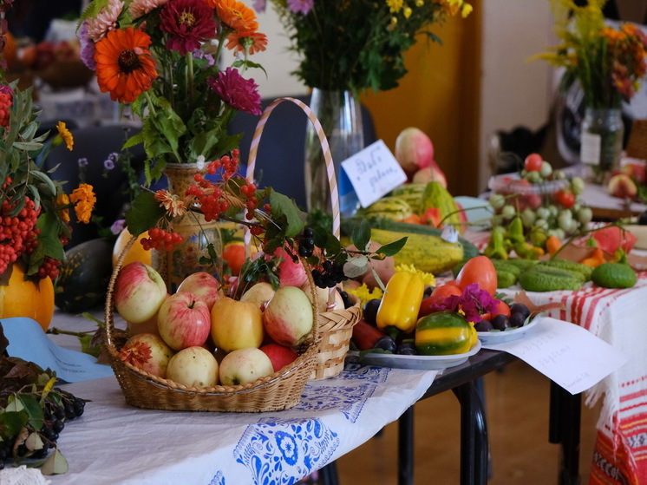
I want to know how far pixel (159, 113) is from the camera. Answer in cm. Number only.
197
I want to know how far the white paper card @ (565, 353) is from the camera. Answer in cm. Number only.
206
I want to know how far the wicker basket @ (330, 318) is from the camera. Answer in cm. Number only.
182
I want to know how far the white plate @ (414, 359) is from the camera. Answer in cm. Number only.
190
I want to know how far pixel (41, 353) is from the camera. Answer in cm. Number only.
186
